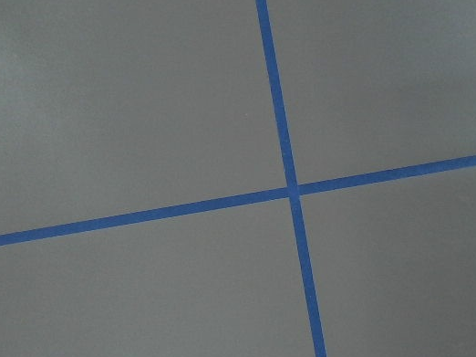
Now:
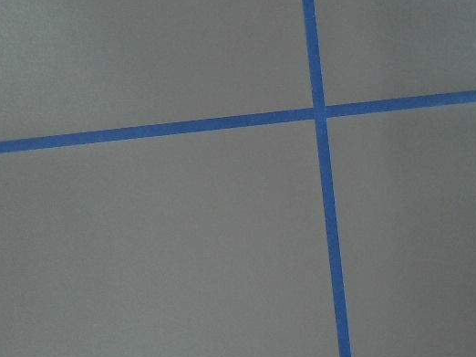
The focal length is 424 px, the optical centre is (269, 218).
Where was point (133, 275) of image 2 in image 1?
[130, 350]
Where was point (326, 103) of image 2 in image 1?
[299, 182]
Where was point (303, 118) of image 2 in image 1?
[278, 197]
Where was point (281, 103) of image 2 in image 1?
[257, 185]
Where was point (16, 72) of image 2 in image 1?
[19, 170]
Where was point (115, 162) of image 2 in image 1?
[110, 247]
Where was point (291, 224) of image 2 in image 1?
[273, 294]
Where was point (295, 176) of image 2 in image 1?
[274, 250]
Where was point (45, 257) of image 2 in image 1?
[49, 337]
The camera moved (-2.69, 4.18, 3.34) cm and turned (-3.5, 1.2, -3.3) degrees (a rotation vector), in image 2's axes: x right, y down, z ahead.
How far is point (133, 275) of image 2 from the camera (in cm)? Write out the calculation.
In image 1: (130, 350)
Lens distortion: small
With the camera's turn undone = (130, 350) rotated by (3.5, -1.2, 3.3) degrees = (116, 315)
Disparity in y = 315 - 275 = 40 px
Pixels from centre = 315 - 218 = 97 px
Depth = (focal length · move down - pixels from centre · move ahead) / disparity = (424 · 4.18 - 97 · 3.34) / 40 = (1772.32 - 323.98) / 40 = 1448.34 / 40 = 36.2 cm
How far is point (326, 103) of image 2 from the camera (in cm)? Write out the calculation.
In image 1: (299, 182)
Lens distortion: small
With the camera's turn undone = (299, 182) rotated by (3.5, -1.2, 3.3) degrees = (293, 157)
Disparity in y = 157 - 103 = 54 px
Pixels from centre = 157 - 218 = -61 px
Depth = (focal length · move down - pixels from centre · move ahead) / disparity = (424 · 4.18 - (-61) · 3.34) / 54 = (1772.32 - (-203.74)) / 54 = 1976.06 / 54 = 36.6 cm
